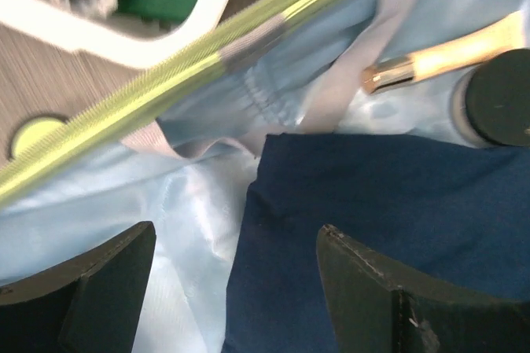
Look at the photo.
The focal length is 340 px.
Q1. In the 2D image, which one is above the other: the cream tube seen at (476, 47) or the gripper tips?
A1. the cream tube seen at (476, 47)

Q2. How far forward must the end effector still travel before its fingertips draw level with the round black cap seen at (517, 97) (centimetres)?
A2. 10.0

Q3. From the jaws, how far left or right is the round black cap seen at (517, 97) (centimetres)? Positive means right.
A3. 18.1

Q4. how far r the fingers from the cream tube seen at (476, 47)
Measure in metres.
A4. 0.205

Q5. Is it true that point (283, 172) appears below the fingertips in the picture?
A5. no

